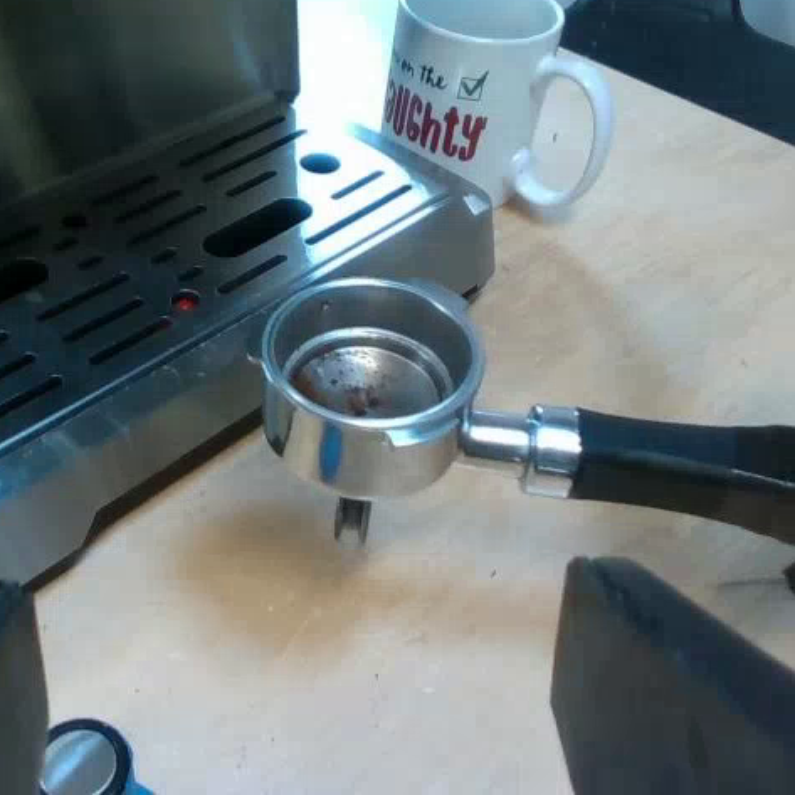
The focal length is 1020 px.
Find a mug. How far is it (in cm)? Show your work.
Location: (479, 89)
Endpoints: (386, 83), (611, 114)
Apparent size = √((611 - 386)² + (114 - 83)²) = 227 px
Real size ≈ 11.2 cm
Distance from the camera = focal length × real size / apparent size = 1020 × 11.2 / 227 = 50.3 cm
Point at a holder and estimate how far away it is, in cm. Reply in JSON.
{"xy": [370, 392], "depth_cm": 30.5}
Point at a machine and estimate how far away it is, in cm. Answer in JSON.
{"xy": [59, 291], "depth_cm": 38.4}
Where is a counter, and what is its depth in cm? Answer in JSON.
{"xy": [278, 627], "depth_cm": 35.0}
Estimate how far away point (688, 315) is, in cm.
49.1
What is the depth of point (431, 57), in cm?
49.0
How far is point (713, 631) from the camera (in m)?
0.095
